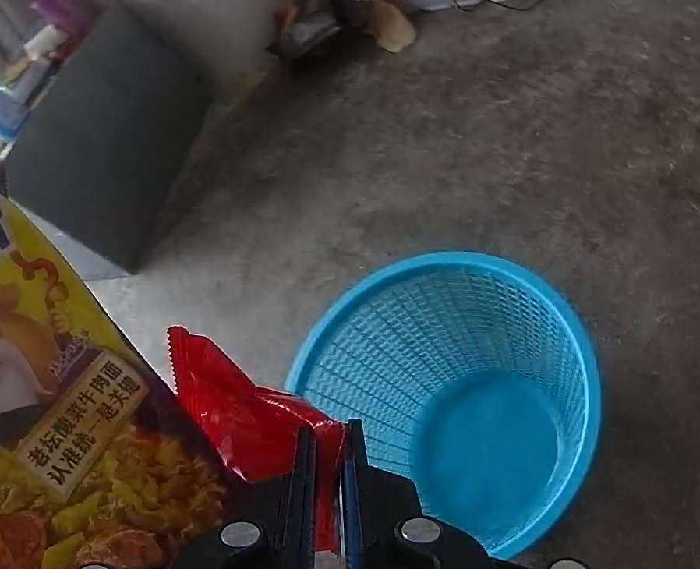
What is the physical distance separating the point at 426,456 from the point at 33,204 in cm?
84.5

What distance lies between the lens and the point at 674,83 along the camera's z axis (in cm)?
58.0

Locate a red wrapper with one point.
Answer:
[252, 418]

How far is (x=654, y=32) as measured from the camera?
0.64 meters

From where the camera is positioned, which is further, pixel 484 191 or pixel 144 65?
pixel 144 65

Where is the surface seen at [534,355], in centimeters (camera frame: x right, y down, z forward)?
(17.5, 6.4, 42.9)

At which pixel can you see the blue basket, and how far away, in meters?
(455,402), 0.502 meters

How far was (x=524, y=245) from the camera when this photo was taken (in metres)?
0.59

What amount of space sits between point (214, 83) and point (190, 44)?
141 mm

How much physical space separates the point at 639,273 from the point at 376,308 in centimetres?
33.2

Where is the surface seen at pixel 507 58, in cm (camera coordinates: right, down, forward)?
(28.5, -40.9, 76.6)

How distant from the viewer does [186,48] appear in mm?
1119

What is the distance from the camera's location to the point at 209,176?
1040 millimetres

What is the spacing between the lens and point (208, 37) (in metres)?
1.07

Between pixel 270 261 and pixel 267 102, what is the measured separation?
475mm

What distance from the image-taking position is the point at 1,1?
2.860ft

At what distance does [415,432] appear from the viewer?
1.626 ft

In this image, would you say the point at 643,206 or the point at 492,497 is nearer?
the point at 492,497

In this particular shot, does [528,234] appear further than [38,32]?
No
